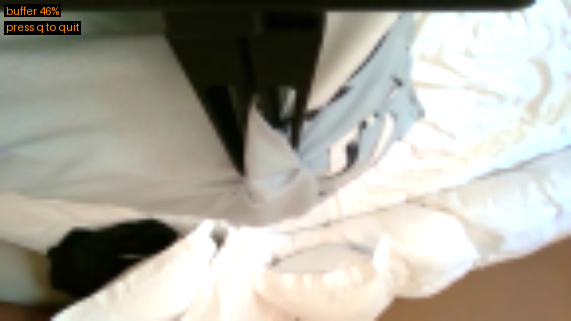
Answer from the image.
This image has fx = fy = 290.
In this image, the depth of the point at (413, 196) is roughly 99.1 cm.
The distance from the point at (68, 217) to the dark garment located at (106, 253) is 13.9 cm.
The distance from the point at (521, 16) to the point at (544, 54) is 14.3 cm.
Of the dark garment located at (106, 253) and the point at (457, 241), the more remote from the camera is the point at (457, 241).
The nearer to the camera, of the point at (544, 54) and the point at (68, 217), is the point at (544, 54).
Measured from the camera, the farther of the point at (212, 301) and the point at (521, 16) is the point at (212, 301).
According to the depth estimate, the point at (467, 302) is 181.2 cm from the camera.
